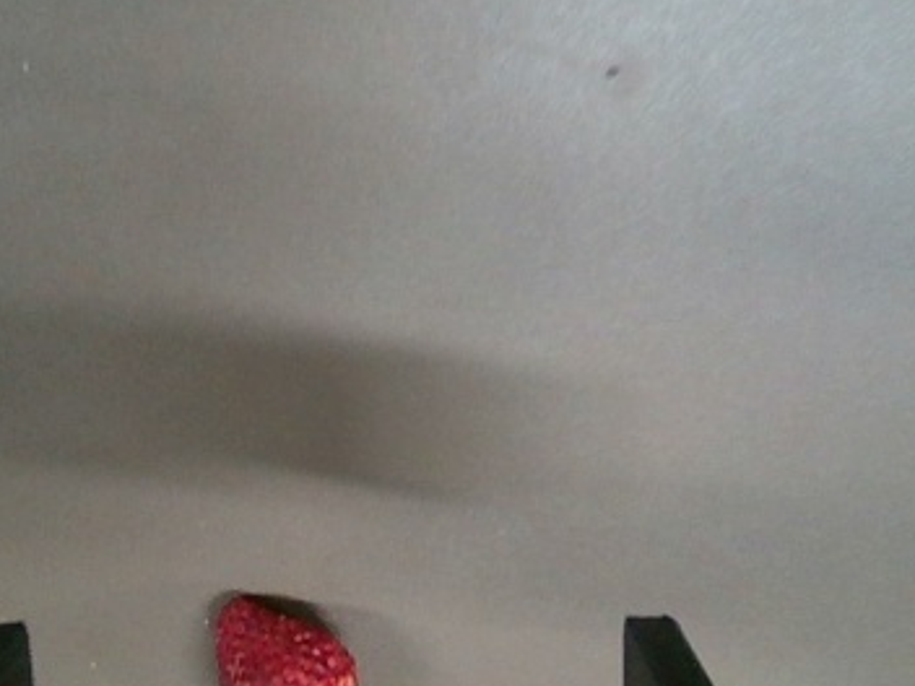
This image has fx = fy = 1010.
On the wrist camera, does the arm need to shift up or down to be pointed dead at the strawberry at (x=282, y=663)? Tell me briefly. Head down to aim at the strawberry at (x=282, y=663).
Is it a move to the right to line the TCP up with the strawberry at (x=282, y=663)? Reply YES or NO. NO
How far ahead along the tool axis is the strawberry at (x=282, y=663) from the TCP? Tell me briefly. About 4 cm.
